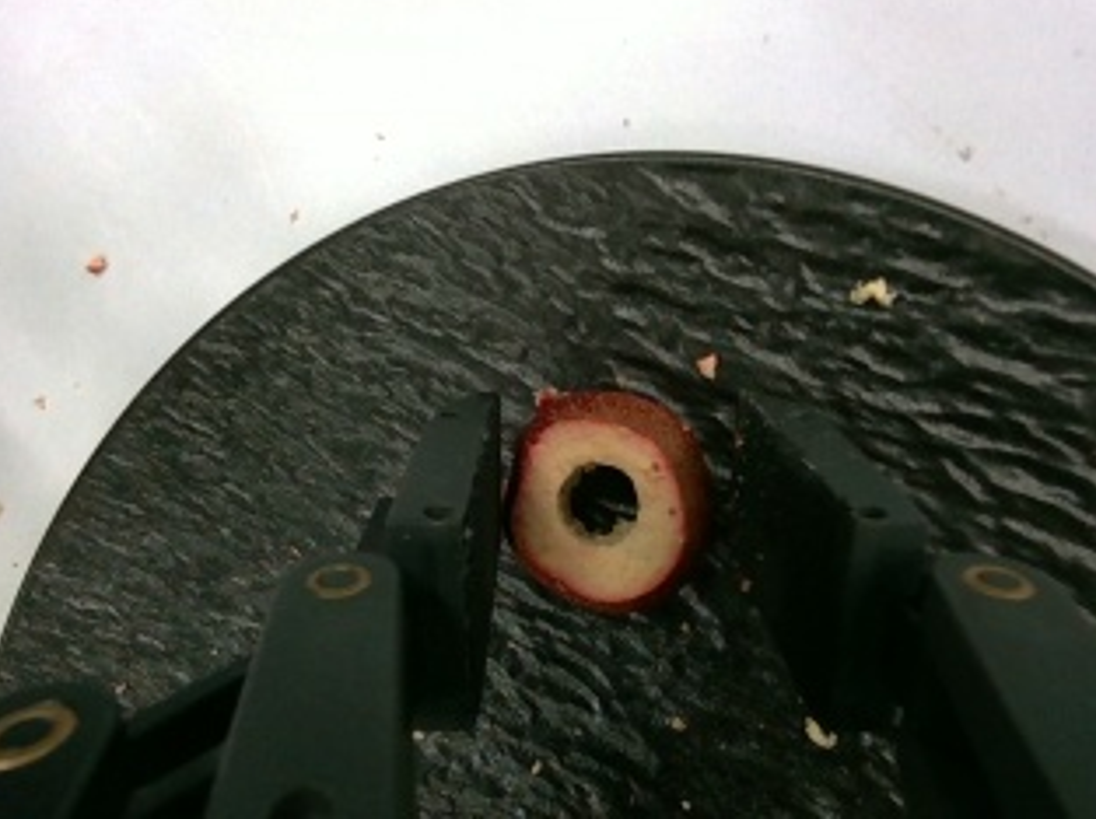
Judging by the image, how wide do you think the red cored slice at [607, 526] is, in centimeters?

Around 2.2 cm, I'd say.

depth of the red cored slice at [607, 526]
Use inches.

Somewhere near 3.8 in.

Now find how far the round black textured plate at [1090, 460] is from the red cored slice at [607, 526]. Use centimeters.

Around 6.4 cm, point to point.

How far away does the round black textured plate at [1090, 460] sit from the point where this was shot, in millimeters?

The depth is 99 mm.

